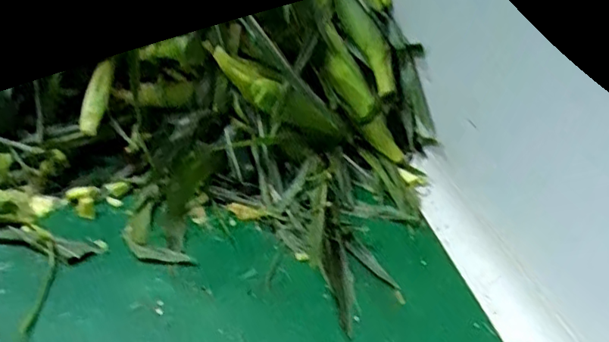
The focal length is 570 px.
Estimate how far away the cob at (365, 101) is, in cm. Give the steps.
Edge pixels: (325, 32), (404, 161)
Actual size ≈ 25.9 cm
Apparent size = √((404 - 325)² + (161 - 32)²) = 151 px
Depth = focal length × actual size / apparent size = 570 × 25.9 / 151 = 97.8 cm
